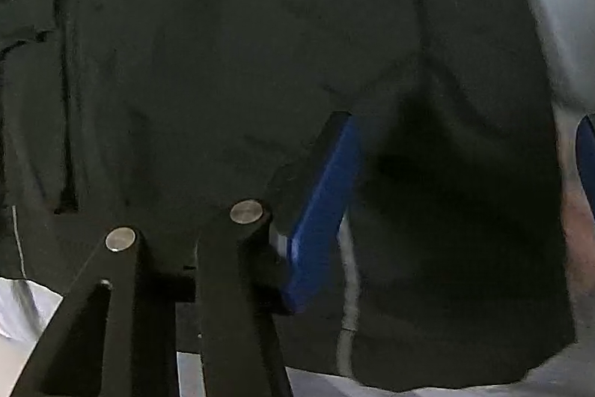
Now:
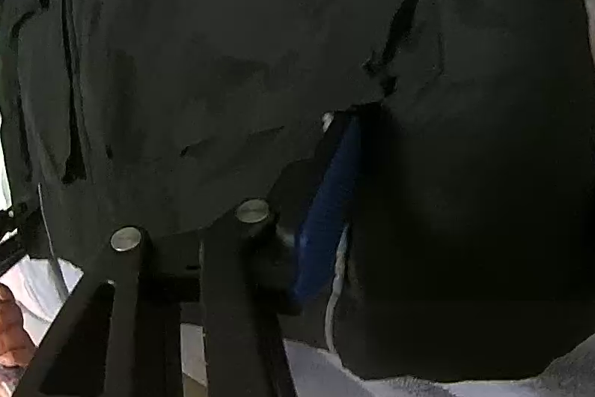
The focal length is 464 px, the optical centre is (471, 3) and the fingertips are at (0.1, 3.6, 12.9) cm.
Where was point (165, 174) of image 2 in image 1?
[176, 217]
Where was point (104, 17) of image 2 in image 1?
[119, 72]
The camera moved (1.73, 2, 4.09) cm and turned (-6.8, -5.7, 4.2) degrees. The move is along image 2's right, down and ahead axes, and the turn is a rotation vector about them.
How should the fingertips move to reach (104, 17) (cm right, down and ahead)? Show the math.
Same point in image 1: (119, 72)
Lens distortion: too large to triangulate
Depth by eye ≈ 19.7 cm
Right of the camera ≈ -20.3 cm
Down from the camera ≈ 0.8 cm
Offset = (right, down, depth) - fingertips = (-20.3, 0.8, 19.7) - (0.1, 3.6, 12.9) = (-20.4, -2.8, 6.8) cm
Between the fingers? no
